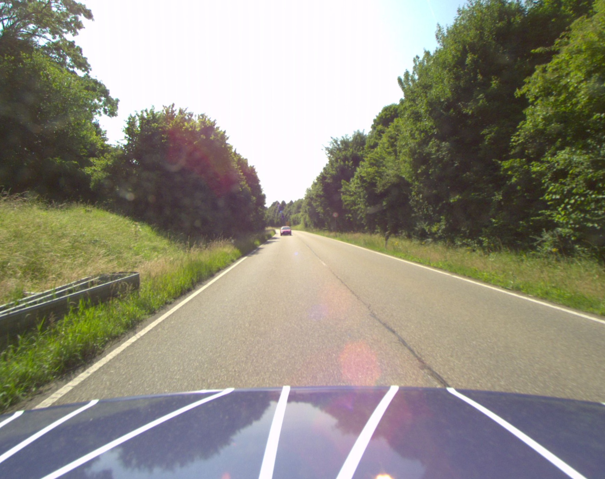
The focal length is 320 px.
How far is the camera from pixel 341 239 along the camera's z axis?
96.2 feet

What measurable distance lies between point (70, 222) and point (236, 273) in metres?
7.47

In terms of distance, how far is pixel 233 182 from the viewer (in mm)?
26913

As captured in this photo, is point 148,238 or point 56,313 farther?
point 148,238

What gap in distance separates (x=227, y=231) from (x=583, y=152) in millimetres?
25652

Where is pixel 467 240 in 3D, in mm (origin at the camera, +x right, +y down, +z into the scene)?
(6740, 12, 13556)

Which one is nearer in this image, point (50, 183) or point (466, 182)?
point (466, 182)

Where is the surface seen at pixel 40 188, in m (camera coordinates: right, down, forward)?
(-25.12, -4.88, 29.12)

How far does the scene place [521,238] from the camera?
35.6ft

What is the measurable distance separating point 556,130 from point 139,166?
22.9 meters

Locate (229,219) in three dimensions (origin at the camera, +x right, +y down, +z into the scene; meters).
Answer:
(-7.27, -1.93, 30.70)

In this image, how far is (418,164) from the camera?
15371 mm

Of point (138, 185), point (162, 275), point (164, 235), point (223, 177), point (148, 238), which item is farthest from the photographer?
point (223, 177)

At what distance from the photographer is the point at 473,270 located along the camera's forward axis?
9187 mm

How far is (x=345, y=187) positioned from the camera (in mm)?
33183

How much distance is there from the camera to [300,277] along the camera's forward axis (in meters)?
10.2

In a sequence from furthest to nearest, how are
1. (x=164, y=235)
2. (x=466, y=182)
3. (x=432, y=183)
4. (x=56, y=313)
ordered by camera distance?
(x=164, y=235) > (x=432, y=183) > (x=466, y=182) > (x=56, y=313)

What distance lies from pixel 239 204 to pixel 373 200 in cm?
1828

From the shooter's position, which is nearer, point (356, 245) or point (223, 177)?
point (356, 245)

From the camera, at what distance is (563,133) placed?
9.29 metres

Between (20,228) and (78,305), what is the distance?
632 cm

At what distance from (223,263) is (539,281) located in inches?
381

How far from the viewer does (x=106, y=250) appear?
10391 millimetres
